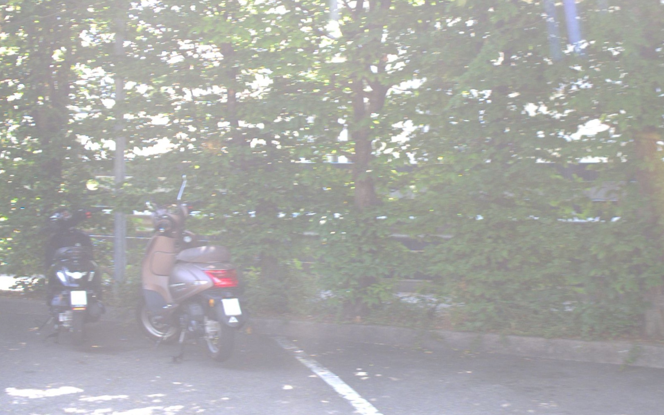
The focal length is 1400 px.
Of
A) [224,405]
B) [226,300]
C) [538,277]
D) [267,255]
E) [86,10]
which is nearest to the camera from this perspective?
[224,405]

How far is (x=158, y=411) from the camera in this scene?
342 inches

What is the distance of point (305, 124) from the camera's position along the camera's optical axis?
11333mm

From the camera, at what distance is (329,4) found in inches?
498

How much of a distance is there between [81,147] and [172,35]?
1.64 meters

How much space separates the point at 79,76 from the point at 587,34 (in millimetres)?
5598

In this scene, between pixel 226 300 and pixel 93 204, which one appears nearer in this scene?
pixel 226 300

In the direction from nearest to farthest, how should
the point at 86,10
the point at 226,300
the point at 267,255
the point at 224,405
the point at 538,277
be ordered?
the point at 224,405
the point at 226,300
the point at 538,277
the point at 267,255
the point at 86,10

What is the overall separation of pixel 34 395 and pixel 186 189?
354cm

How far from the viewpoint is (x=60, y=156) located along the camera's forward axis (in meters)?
13.3

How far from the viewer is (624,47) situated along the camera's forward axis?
30.2ft

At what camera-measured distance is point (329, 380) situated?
969cm

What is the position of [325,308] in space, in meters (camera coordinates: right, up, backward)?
(-0.06, -0.86, -12.10)

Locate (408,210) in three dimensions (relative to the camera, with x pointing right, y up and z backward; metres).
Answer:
(0.63, -0.02, -11.50)

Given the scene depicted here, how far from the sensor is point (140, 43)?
13.9 m

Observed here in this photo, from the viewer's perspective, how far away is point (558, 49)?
1028cm

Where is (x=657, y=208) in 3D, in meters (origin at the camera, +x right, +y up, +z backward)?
(2.31, -0.01, -9.95)

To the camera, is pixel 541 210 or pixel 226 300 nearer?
pixel 226 300

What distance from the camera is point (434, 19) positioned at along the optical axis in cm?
1049

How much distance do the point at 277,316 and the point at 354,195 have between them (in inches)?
49.2

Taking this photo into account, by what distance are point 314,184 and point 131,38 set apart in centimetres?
282

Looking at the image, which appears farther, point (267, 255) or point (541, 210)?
point (267, 255)

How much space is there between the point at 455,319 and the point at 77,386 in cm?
351
